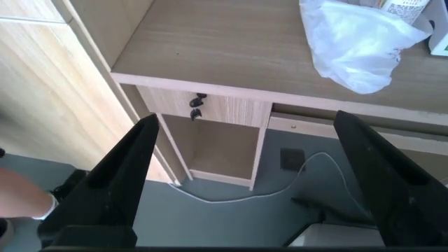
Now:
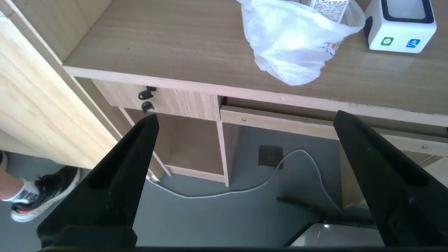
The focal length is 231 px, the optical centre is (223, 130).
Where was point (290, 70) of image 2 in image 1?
[361, 78]
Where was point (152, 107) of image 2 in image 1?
[200, 114]
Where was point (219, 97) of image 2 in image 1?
[273, 104]
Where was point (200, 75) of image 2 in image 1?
[259, 83]
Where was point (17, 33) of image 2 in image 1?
[74, 40]
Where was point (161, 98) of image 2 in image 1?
[209, 105]
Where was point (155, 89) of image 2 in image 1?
[205, 96]
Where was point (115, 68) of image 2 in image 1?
[168, 74]
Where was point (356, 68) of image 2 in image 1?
[419, 75]
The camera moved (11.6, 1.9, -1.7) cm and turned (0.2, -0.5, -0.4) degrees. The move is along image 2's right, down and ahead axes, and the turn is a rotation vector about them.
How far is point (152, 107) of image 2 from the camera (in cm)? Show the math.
In image 1: (200, 114)
Lens distortion: small
Without the rotation = (200, 114) rotated by (-0.2, 0.5, 0.4) degrees = (202, 115)
Shift in x = 202 - 152 = 50 px
Pixels from centre = 202 - 223 = -21 px
Depth = (focal length * move right - pixels from centre * move ahead) / shift = (231 * 11.6 - (-21) * (-1.7)) / 50 = (2679.6 - 35.7) / 50 = 2643.9 / 50 = 52.9 cm
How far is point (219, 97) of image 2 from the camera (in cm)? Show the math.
In image 1: (273, 104)
Lens distortion: small
Without the rotation = (273, 104) rotated by (-0.2, 0.5, 0.4) degrees = (275, 105)
Shift in x = 275 - 219 = 56 px
Pixels from centre = 275 - 223 = 52 px
Depth = (focal length * move right - pixels from centre * move ahead) / shift = (231 * 11.6 - 52 * (-1.7)) / 56 = (2679.6 - (-88.4)) / 56 = 2768 / 56 = 49.4 cm
